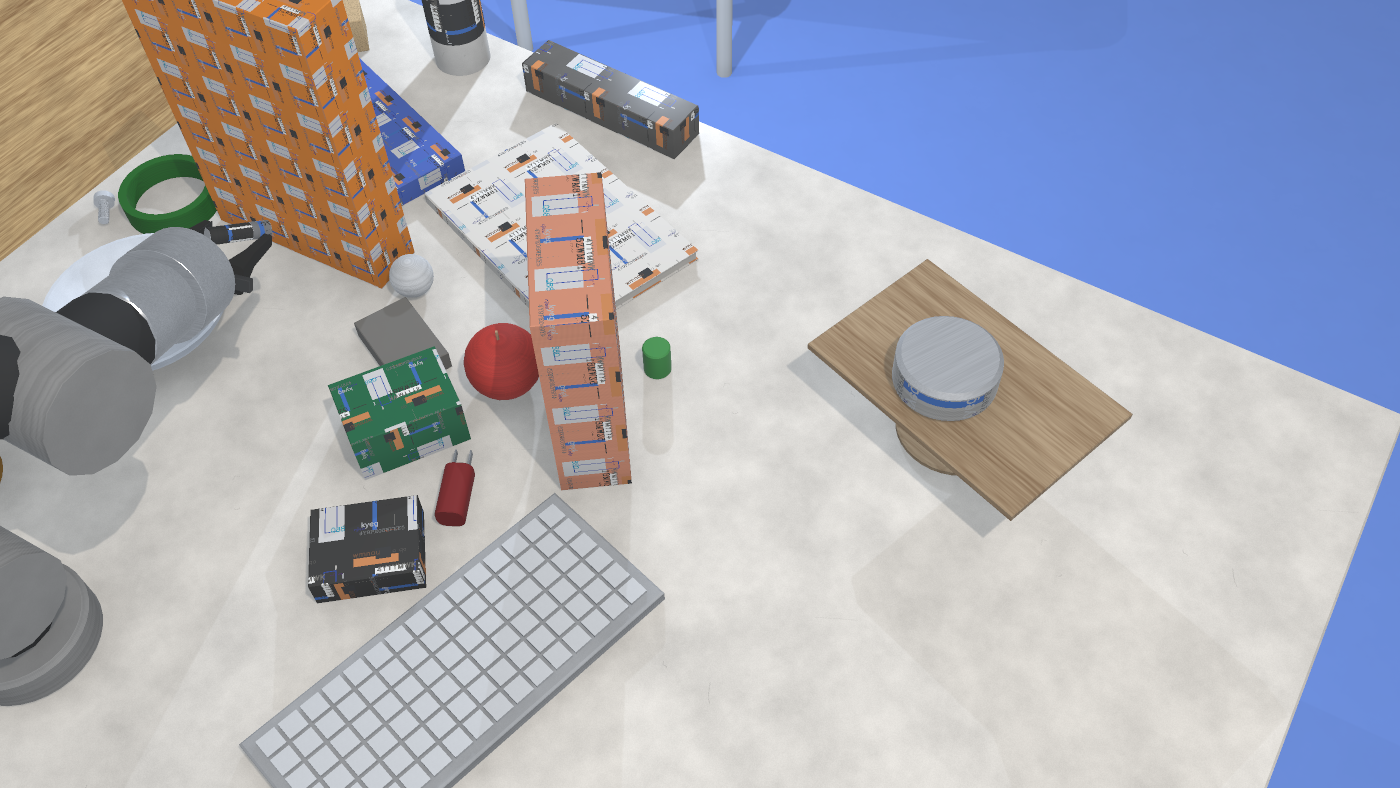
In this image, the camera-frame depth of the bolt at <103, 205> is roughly 123.9 centimetres.
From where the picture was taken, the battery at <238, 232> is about 100.4 centimetres away.
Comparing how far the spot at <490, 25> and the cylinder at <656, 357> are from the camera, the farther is the spot at <490, 25>.
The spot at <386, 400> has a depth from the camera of 104.5 centimetres.
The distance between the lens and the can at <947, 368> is 98.9 centimetres.
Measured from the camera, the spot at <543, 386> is 93.7 centimetres away.
